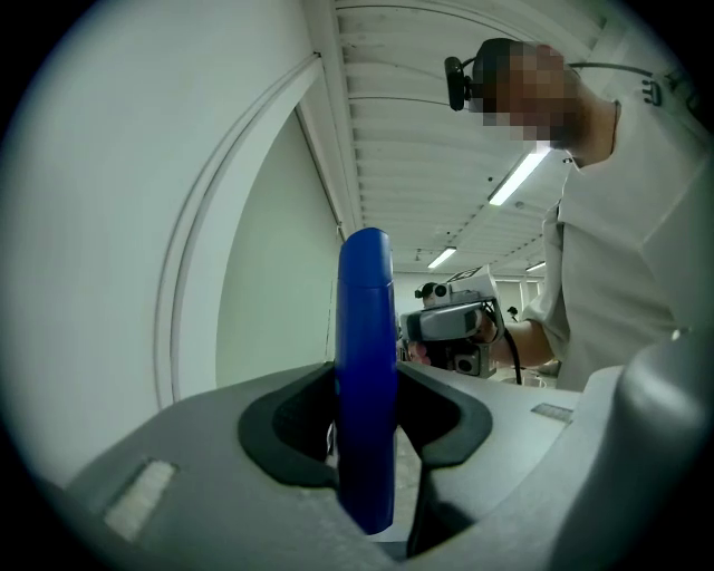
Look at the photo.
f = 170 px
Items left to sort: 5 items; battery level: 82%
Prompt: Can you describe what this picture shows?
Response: A gripper holds a tall blue plastic object upright in a white room, while a person wearing a head-mounted camera stands at the right holding another gripper-like device.

Prompt: please estimate depth for the tall blue plastic container at <365, 380>
Give it in feet.
Response: Its depth is about 0.3ft.

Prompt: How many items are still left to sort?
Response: 5 items

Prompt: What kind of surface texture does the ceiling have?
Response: Ridged, with parallel lines

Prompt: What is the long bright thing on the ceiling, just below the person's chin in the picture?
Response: A fluorescent-style light

